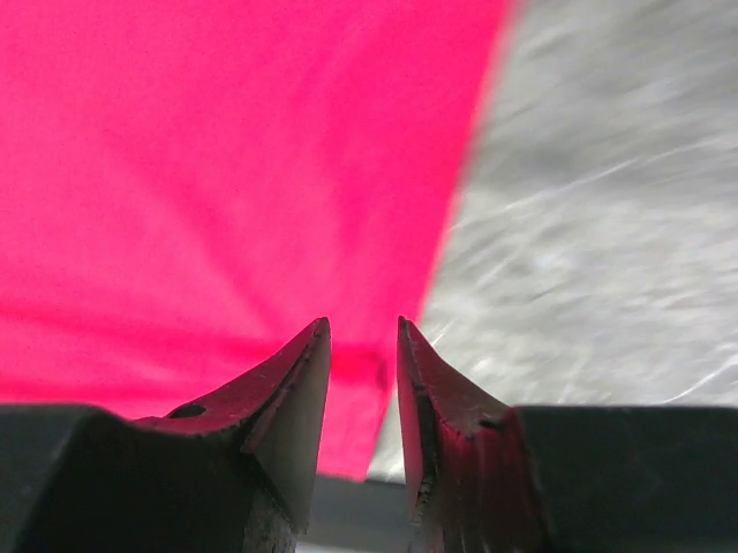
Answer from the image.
Input: How much do the fingers need to go left or right to get in line with the red cloth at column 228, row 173 in millimeters? Format: JSON Positive means left.
Output: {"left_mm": 64}
Input: In the direction the gripper is pointing, how far off is the red cloth in millimeters? Format: JSON
Output: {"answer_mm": 86}
